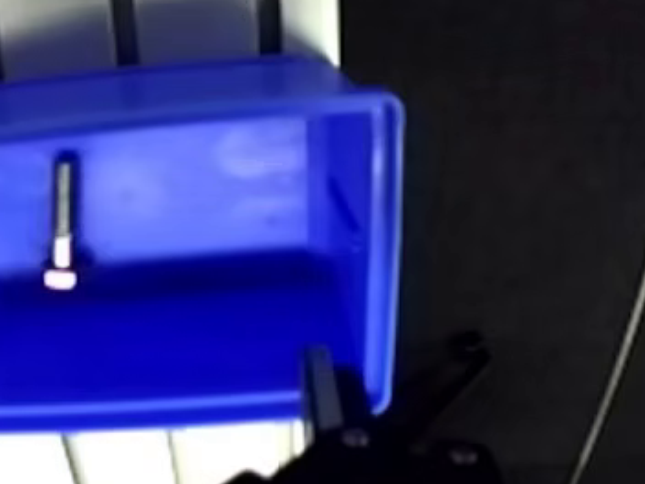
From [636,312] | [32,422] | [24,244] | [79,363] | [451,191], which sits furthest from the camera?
[636,312]

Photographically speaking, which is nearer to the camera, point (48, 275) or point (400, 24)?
point (48, 275)

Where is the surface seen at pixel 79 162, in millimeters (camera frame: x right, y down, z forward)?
(-88, -30, 245)

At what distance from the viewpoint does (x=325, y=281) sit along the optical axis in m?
0.274

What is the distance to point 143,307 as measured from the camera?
0.258 m

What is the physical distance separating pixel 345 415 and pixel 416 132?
116.6cm

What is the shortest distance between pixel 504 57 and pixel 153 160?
110.0 centimetres

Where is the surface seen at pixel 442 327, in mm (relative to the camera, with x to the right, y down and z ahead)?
(254, 177, 1463)

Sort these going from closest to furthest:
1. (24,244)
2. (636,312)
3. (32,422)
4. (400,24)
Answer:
(32,422) < (24,244) < (400,24) < (636,312)

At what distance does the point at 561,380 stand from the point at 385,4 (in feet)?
3.182

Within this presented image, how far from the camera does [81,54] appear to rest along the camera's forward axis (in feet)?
0.757

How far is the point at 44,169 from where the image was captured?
0.800 feet

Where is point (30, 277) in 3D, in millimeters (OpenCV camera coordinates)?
(-115, 13, 260)

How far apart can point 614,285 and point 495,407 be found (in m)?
0.400

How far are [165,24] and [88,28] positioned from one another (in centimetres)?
2.7

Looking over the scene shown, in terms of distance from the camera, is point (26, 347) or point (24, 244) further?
point (24, 244)

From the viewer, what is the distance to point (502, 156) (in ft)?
4.313

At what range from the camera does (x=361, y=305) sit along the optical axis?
8.67 inches

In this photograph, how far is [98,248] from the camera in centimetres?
26.2

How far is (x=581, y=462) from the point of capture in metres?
1.745

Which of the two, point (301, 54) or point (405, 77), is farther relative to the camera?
point (405, 77)

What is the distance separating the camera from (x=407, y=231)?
4.422 feet

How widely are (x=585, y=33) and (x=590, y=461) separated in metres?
1.144
